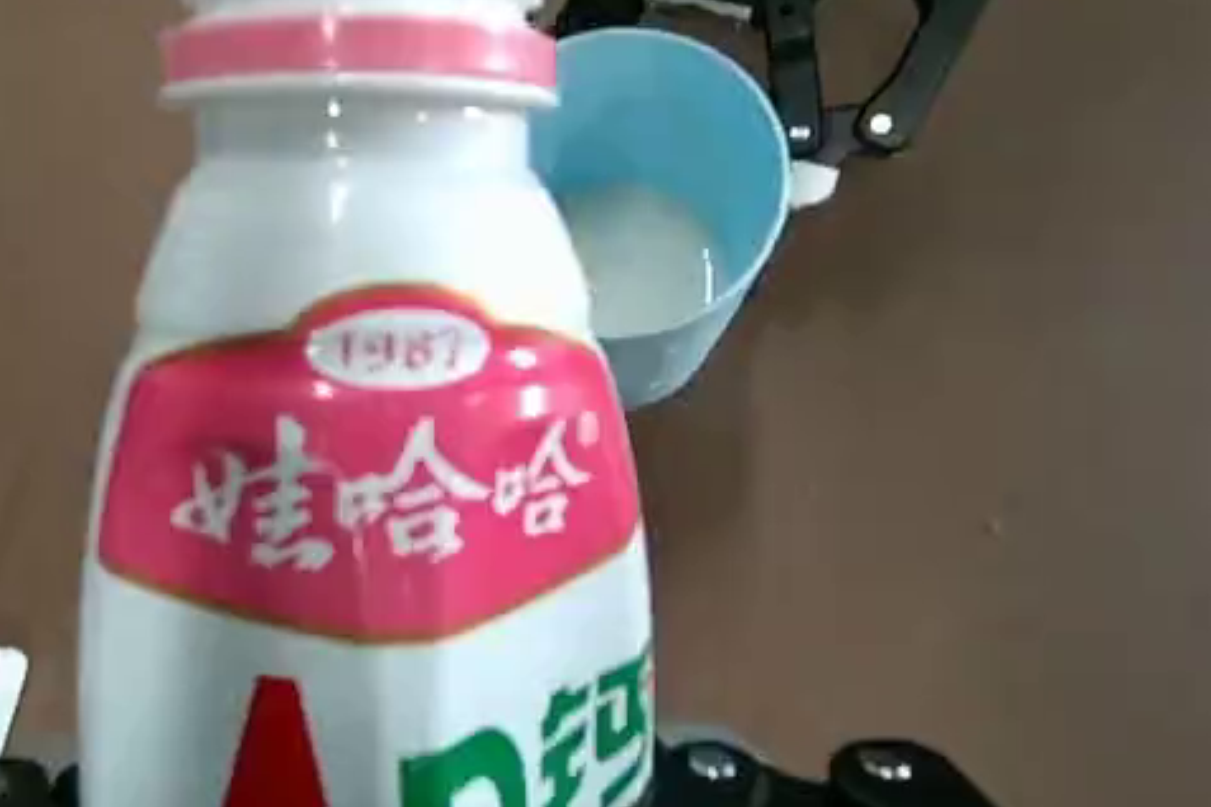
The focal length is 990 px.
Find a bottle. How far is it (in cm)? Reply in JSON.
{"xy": [366, 559], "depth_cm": 8.2}
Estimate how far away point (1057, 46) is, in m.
0.312
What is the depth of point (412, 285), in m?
0.086
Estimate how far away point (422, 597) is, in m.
0.082
